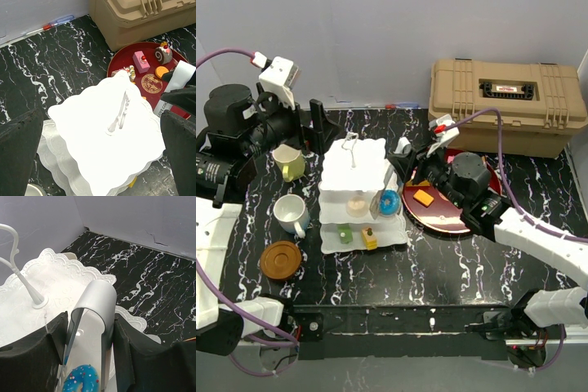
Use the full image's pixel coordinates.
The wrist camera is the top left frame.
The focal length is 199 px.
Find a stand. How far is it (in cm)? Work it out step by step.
Pixel: (110, 136)
Endpoints: (69, 97), (130, 182)
Span in pixels = sqrt((130 - 69)**2 + (182 - 97)**2) = 105 px
Real span ~ 15.6 cm
Distance = focal length * real span / span in pixels = 199 * 15.6 / 105 = 29.6 cm
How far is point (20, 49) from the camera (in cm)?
64.4
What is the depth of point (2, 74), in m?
0.597
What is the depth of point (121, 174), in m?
0.273
